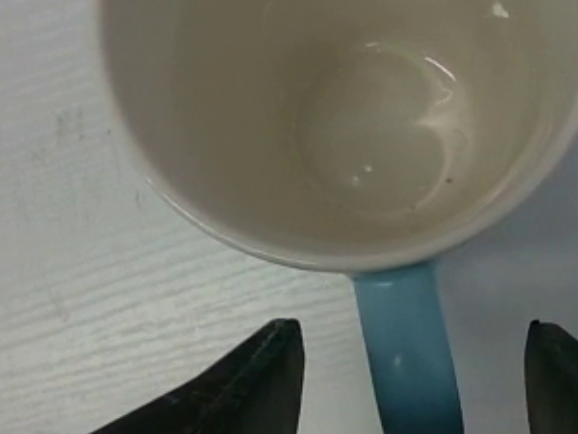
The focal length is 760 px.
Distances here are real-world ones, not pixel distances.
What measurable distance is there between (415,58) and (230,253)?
0.075 metres

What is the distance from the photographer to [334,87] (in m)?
0.207

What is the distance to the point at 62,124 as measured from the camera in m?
0.235

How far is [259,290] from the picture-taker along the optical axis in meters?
0.219

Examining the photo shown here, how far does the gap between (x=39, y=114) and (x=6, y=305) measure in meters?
0.056

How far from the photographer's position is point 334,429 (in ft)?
0.694

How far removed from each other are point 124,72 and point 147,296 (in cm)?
11.0

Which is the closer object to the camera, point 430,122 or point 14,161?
point 430,122

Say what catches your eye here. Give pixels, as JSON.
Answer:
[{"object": "upright cream mug", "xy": [355, 22]}]

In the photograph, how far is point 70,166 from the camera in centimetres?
23.3

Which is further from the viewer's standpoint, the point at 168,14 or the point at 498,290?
the point at 498,290

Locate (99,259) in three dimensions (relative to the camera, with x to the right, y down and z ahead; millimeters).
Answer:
(-53, 12, 228)

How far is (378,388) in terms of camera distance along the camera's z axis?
0.124 m

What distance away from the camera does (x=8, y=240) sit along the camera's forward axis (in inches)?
9.20

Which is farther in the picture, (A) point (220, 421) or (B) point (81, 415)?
(B) point (81, 415)

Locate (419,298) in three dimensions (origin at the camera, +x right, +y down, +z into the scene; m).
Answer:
(0.021, 0.013, 0.119)

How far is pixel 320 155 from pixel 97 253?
0.072 metres

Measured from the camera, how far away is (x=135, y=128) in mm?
122
